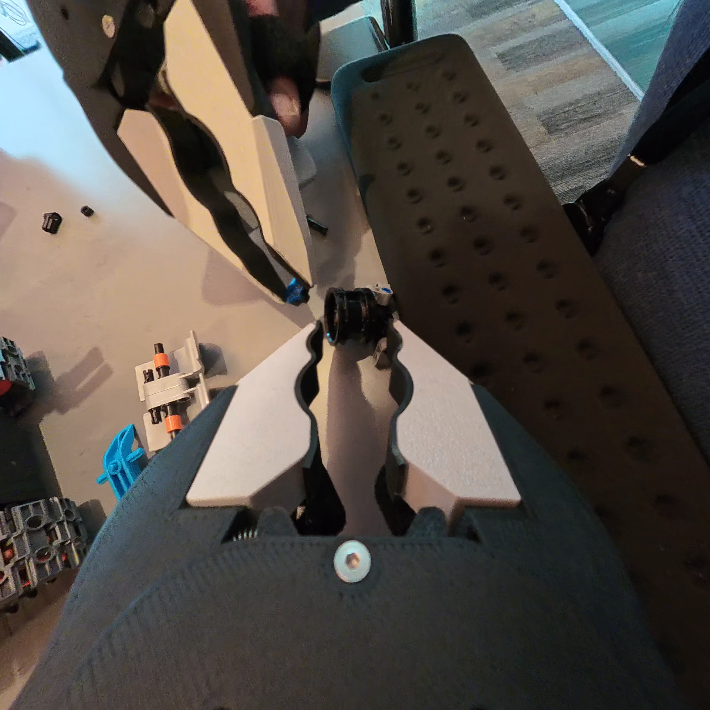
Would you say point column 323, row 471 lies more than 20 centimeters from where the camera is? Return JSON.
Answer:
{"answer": false}
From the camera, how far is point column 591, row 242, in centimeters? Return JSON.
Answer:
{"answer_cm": 14.9}
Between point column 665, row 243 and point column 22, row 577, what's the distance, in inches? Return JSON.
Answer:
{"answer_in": 12.0}
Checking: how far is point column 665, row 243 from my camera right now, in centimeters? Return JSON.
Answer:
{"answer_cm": 11.8}
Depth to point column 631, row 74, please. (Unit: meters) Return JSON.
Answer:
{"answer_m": 1.450}
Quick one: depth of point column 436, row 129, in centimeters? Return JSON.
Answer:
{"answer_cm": 18.2}
